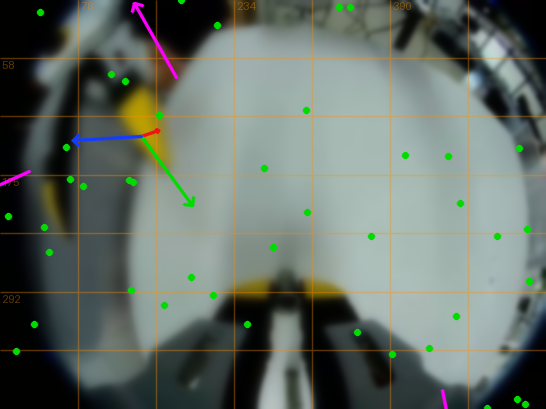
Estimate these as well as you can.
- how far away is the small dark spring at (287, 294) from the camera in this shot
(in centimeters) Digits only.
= 9.5
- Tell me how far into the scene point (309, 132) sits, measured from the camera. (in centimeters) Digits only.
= 17.5
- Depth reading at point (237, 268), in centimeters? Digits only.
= 14.7
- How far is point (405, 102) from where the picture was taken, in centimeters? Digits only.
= 19.1
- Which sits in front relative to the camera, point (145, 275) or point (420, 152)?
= point (145, 275)
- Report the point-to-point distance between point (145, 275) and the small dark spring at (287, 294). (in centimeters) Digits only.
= 16.0
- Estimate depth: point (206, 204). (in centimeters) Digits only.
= 15.9
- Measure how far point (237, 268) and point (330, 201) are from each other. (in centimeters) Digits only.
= 10.2
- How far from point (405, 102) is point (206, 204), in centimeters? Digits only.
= 29.5
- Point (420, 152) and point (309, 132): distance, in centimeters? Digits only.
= 14.6
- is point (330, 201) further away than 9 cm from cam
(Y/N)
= Y.
